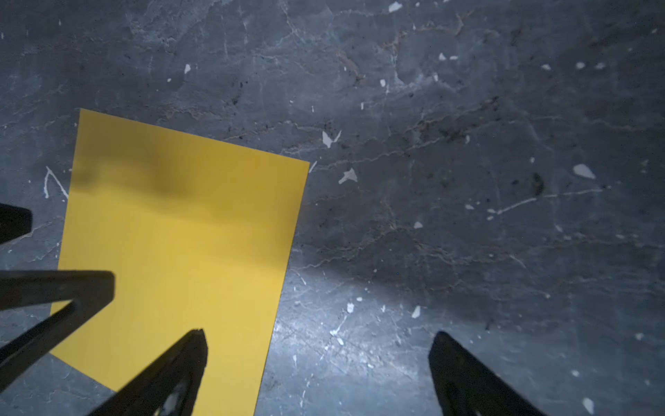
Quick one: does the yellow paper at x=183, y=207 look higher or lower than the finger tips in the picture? higher
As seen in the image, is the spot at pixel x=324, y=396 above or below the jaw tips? below
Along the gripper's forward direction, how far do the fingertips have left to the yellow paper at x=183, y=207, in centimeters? 8.7
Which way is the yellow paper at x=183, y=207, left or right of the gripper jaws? left
